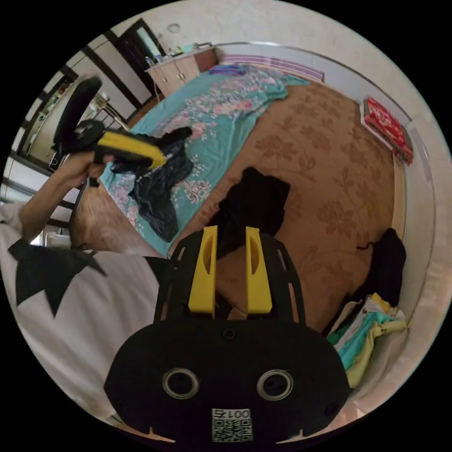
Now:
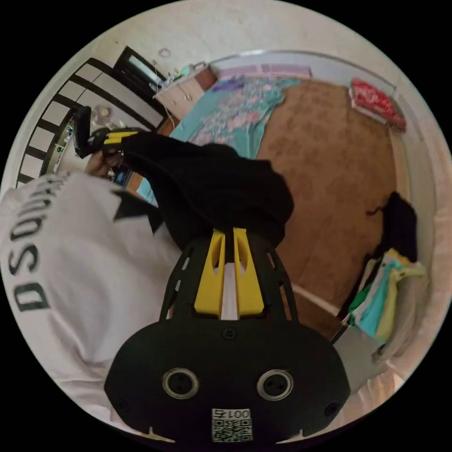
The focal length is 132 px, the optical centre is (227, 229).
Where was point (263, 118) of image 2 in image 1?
[257, 109]
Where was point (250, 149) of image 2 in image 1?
[232, 141]
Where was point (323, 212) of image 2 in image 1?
[309, 239]
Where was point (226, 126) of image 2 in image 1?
[211, 111]
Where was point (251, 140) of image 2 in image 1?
[237, 131]
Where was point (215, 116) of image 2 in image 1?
[201, 98]
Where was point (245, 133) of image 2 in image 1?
[231, 121]
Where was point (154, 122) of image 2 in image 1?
[140, 98]
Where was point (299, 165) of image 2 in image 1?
[290, 173]
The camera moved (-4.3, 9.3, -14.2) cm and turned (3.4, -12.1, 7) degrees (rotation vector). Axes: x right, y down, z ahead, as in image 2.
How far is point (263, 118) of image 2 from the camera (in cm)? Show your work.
Same point in image 1: (257, 109)
Lens distortion: too large to triangulate
Depth by eye ≈ 69.9 cm
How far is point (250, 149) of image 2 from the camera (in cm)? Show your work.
Same point in image 1: (232, 141)
Lens distortion: too large to triangulate
Depth by eye ≈ 69.9 cm
